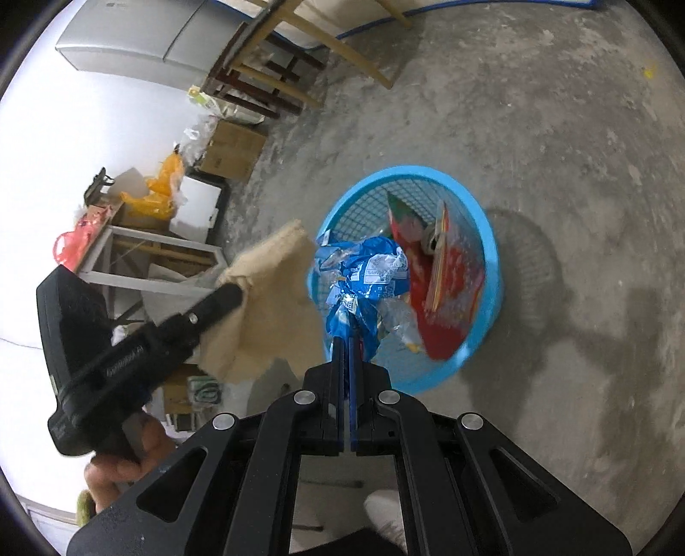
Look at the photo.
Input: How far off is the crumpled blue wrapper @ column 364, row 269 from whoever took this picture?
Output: Close to 13.0 cm.
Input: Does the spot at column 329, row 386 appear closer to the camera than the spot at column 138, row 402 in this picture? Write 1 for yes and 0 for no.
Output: 1
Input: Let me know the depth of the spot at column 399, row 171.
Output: It's about 28.2 cm away.
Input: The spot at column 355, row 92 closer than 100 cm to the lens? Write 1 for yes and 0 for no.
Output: 1
